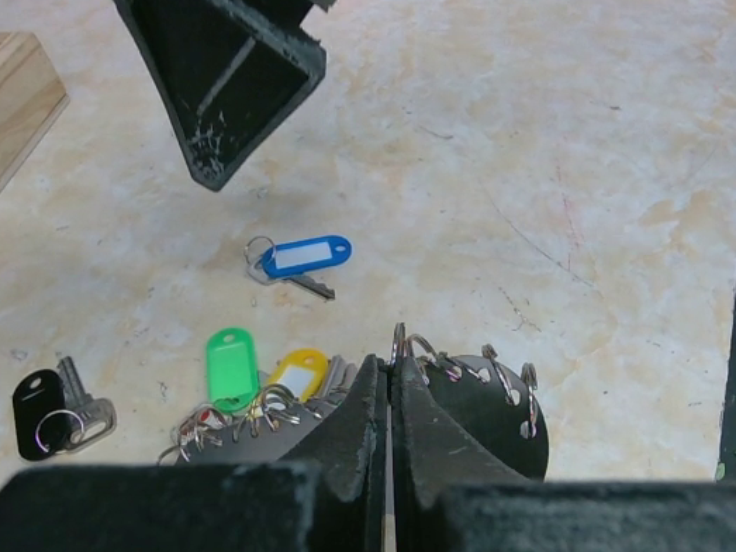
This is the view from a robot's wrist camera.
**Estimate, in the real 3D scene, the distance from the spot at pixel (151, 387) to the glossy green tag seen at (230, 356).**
approximately 0.038 m

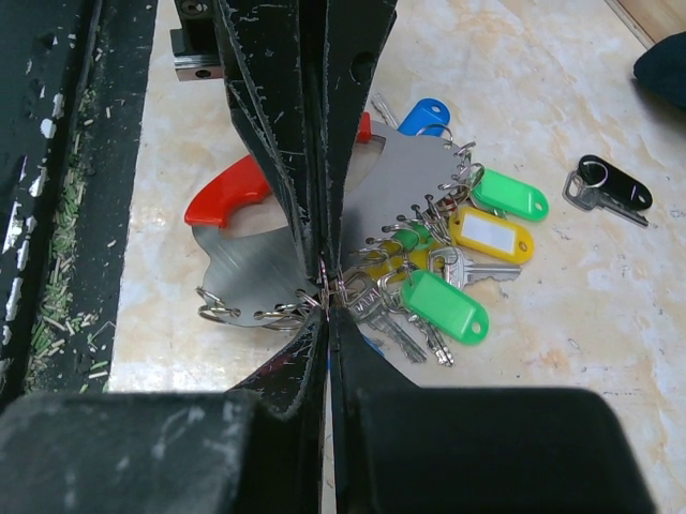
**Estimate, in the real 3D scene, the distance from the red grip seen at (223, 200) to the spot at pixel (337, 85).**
approximately 0.097 m

